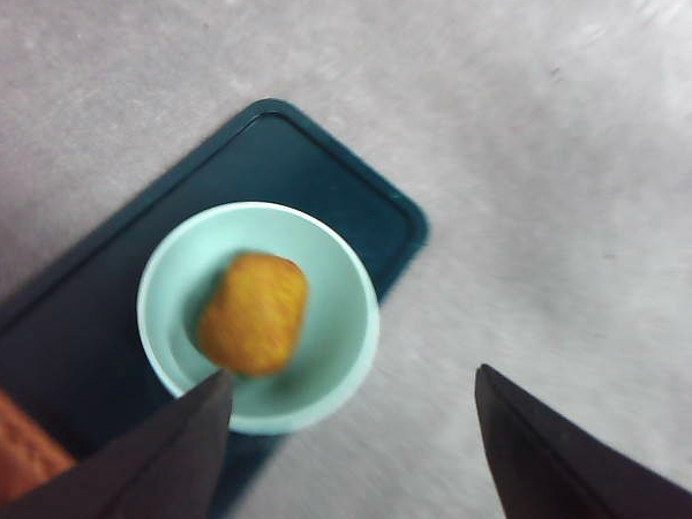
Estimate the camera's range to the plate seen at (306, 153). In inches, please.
It's about 15.3 inches away.

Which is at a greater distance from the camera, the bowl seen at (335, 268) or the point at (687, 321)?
I'd go with the point at (687, 321).

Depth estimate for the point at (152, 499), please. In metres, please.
That's 0.086 metres.

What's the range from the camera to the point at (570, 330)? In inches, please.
Approximately 15.4 inches.

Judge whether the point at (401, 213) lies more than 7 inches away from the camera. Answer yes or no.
yes

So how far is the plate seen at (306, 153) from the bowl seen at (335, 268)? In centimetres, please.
Estimated: 11.8 centimetres.

